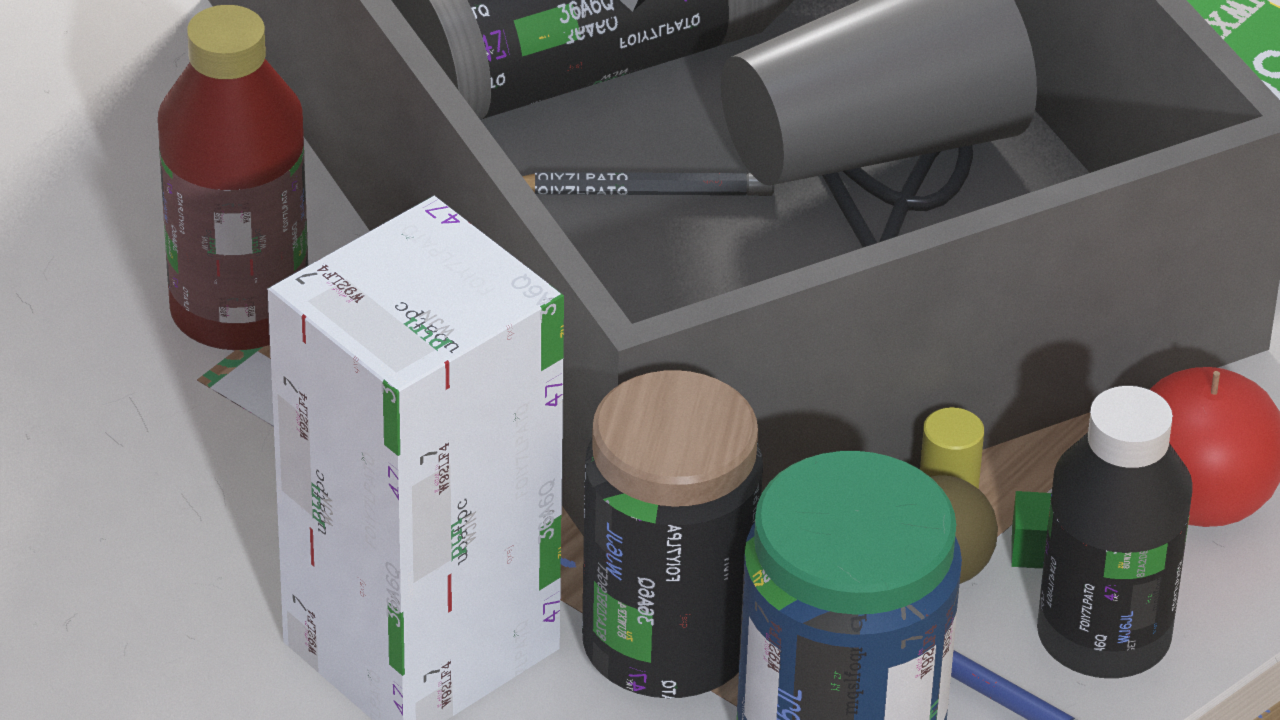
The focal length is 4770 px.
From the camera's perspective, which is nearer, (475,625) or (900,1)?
(475,625)

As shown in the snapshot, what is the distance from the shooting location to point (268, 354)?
193.4cm

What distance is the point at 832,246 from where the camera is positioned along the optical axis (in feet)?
6.513

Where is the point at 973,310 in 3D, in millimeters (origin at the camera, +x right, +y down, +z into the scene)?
(129, -19, 1844)

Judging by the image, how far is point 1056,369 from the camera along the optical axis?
1.892 meters

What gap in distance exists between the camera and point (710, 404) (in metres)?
1.747

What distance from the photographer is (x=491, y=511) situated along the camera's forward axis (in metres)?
1.735

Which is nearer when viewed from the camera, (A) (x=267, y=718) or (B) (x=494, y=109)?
(A) (x=267, y=718)

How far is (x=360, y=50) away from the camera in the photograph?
1930mm

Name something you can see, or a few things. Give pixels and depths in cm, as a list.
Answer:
- cup (880, 86): 195.9 cm
- bottle (230, 182): 187.5 cm

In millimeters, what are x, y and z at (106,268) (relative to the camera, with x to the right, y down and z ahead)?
(-220, -38, 1971)

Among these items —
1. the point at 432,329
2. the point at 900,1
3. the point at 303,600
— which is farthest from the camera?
the point at 900,1

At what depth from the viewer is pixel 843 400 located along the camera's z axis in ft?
6.043

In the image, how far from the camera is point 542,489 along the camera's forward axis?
1.750 metres

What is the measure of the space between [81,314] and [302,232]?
0.103 metres

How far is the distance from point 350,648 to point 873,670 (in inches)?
7.97

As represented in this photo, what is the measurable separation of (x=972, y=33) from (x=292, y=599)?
1.286ft

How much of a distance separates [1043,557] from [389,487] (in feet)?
0.965
